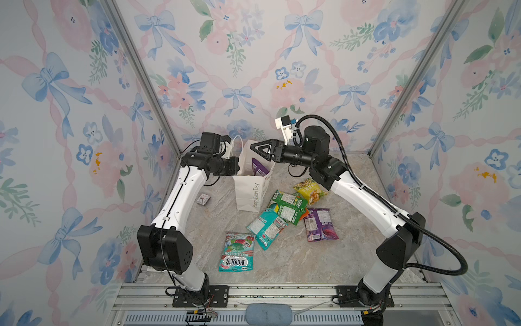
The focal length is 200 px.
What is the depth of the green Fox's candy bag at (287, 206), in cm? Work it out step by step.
Real size: about 13.0 cm
Edges: (282, 219), (292, 194)
Apparent size = sqrt((292 - 282)^2 + (219 - 194)^2) = 27 px
Distance from the camera = focal length * real size / apparent size = 200 * 13.0 / 27 = 96.3 cm
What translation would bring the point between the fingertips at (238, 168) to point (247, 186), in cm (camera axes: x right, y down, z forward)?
3.4, 7.5, -0.8
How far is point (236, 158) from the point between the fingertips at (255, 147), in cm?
9.3
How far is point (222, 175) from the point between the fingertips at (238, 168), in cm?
10.4
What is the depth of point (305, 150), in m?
0.574
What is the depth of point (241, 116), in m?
1.079
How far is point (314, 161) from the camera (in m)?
0.568
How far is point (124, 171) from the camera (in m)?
0.779
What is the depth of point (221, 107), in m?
1.041
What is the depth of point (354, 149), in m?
1.268
